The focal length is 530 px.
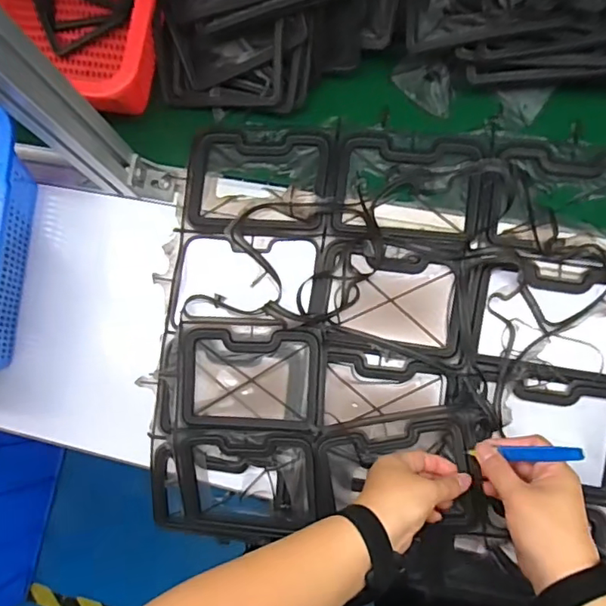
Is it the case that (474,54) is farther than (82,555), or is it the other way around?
(82,555)

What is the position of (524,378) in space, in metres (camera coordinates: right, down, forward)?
(0.220, 0.080, 0.548)

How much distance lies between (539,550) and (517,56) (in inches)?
17.76

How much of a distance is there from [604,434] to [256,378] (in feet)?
1.164

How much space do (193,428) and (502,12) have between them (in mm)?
494

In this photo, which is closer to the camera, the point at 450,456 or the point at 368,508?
the point at 368,508

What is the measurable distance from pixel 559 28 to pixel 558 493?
0.416 m

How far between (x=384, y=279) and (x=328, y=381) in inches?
4.85

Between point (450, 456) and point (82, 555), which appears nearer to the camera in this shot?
point (450, 456)

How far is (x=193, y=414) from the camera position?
1.895 feet

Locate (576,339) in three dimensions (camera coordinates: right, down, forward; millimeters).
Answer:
(270, 41, 558)

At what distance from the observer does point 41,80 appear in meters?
0.429

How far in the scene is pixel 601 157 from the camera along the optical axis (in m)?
0.583

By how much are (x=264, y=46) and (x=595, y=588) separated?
1.916 ft

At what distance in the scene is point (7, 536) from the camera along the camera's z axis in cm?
112.4

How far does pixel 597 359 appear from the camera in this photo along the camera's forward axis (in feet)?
1.803

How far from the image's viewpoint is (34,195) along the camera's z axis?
2.041ft

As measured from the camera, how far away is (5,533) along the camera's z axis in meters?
1.112

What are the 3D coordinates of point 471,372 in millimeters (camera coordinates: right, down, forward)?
(167, 73, 545)

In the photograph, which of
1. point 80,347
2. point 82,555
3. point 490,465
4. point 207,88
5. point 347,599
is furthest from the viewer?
point 82,555

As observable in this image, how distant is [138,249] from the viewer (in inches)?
30.44

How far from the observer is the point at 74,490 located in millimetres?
1303

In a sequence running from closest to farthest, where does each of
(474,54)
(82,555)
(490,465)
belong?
(490,465)
(474,54)
(82,555)
